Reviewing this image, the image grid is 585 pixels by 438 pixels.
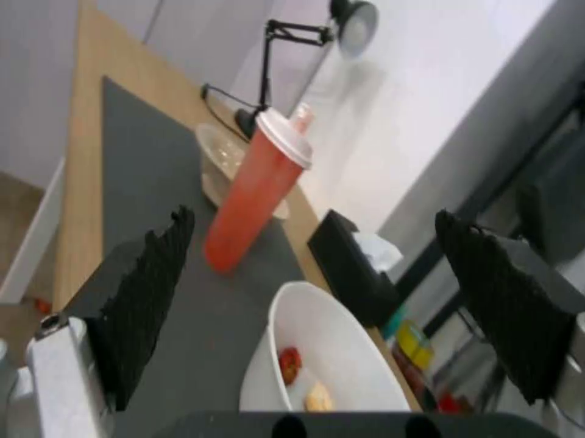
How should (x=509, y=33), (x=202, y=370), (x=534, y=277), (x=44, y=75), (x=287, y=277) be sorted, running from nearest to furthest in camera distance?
(x=534, y=277)
(x=202, y=370)
(x=287, y=277)
(x=509, y=33)
(x=44, y=75)

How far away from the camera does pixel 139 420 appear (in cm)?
26.0

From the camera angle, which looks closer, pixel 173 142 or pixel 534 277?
pixel 534 277

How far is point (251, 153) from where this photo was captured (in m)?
0.393

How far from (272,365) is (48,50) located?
1.299 metres

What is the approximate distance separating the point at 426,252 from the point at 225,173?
2.026 feet

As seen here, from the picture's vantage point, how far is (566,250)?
940mm

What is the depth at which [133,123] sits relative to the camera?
1.803 ft

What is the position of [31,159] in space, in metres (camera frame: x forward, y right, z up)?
(1.208, -1.084, 0.182)

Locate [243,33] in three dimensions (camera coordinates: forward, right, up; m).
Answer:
(1.324, -0.224, 0.625)

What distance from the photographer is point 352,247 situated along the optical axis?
0.687m

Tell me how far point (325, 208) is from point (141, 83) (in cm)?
57.6

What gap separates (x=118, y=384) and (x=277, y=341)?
13.60 inches

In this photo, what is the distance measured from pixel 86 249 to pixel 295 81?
3.136 feet

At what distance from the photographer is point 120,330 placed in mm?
76

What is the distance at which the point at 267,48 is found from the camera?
39.31 inches

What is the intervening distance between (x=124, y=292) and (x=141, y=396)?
0.244 m

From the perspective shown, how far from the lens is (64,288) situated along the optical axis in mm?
280

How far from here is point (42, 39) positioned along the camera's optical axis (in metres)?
1.037

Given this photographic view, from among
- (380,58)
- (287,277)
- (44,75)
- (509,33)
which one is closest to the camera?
(287,277)

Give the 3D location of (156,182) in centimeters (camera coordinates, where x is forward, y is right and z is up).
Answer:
(49.2, -22.8, 4.5)

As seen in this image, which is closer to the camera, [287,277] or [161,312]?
[161,312]

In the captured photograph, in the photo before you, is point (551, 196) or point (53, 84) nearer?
point (551, 196)
